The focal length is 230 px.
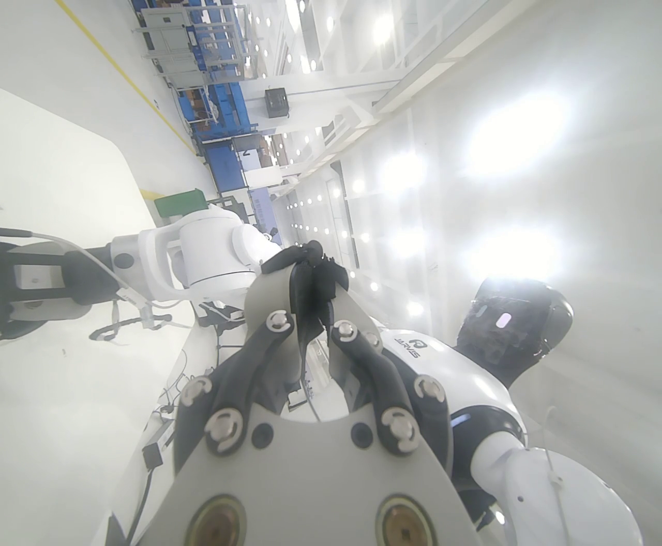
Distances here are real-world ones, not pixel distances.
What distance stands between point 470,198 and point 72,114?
11.396 ft

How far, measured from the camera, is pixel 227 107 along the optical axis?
455.8 centimetres

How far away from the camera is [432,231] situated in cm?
333.3

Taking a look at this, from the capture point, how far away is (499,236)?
239.7 centimetres

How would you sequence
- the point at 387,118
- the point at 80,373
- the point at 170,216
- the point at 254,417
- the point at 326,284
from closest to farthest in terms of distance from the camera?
the point at 254,417
the point at 326,284
the point at 80,373
the point at 170,216
the point at 387,118

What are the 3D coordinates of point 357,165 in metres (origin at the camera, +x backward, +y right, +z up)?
(-4.921, 0.838, 2.252)

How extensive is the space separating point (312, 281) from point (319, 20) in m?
6.354

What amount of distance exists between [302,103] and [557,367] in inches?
205.30

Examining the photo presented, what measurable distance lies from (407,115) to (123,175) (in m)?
3.698

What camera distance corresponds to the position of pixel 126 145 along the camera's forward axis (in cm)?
209.4

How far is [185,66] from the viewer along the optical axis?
4.149 meters

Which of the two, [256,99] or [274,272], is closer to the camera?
[274,272]

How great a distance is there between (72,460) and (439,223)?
3.584 meters

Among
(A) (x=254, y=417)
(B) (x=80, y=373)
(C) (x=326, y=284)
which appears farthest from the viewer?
(B) (x=80, y=373)

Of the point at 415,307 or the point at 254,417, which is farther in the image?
the point at 415,307

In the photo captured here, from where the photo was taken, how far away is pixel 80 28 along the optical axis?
186.9 cm

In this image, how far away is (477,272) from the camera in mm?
2710

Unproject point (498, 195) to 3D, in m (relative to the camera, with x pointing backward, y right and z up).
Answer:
(-2.334, 1.823, 0.763)

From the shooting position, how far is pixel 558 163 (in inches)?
73.00

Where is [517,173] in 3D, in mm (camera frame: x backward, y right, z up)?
(-2126, 1833, 895)

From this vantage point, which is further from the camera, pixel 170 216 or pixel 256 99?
pixel 256 99

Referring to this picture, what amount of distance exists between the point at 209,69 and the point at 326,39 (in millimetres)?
2306

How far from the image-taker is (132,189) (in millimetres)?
598
